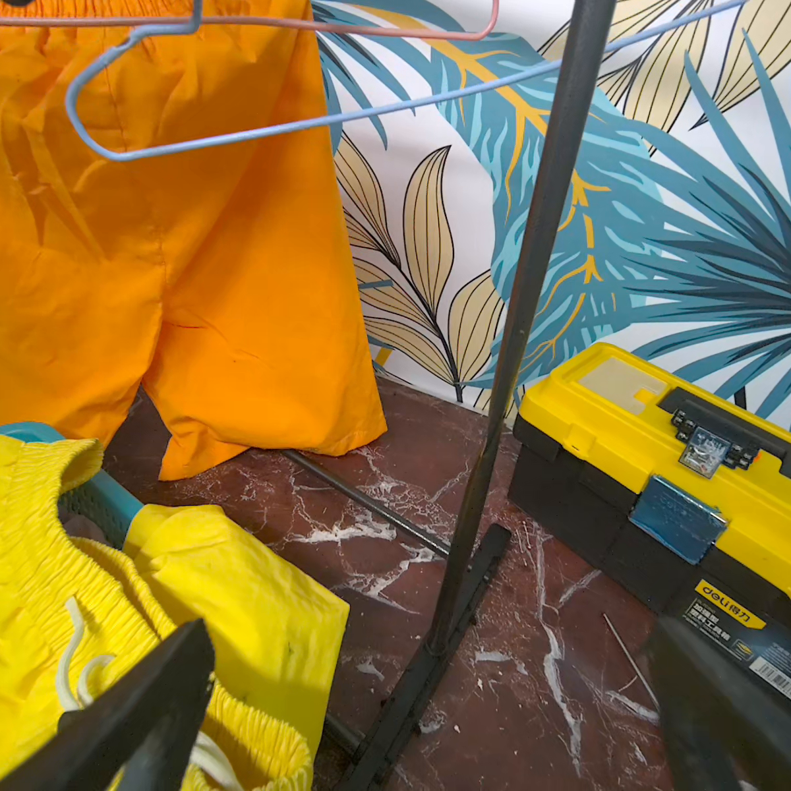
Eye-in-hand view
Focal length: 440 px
Sideways, where's the yellow-lidded black plastic toolbox at pixel column 728, row 519 compared to the fingertips?
25.4 centimeters right.
The yellow-lidded black plastic toolbox at pixel column 728, row 519: still ahead of the fingertips after they advance 30 centimeters in the direction they face? (Y/N)
N.
